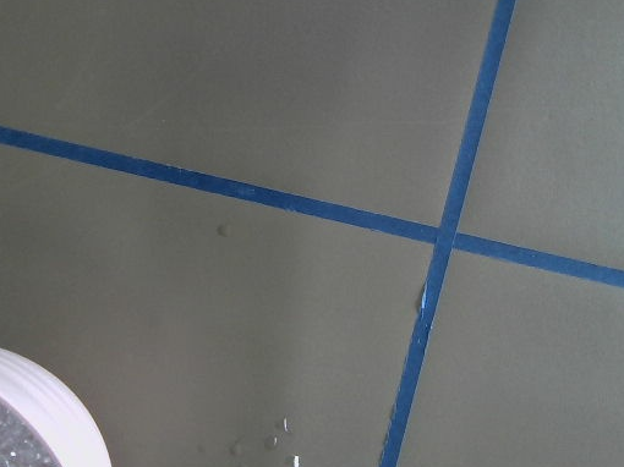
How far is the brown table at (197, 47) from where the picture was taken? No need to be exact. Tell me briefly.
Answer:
The depth of the brown table at (197, 47) is 33cm.
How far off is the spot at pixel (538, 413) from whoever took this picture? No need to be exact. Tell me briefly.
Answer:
The spot at pixel (538, 413) sits 34cm from the camera.
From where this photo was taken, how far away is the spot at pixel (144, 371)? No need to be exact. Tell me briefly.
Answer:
Measured from the camera, the spot at pixel (144, 371) is 35cm away.
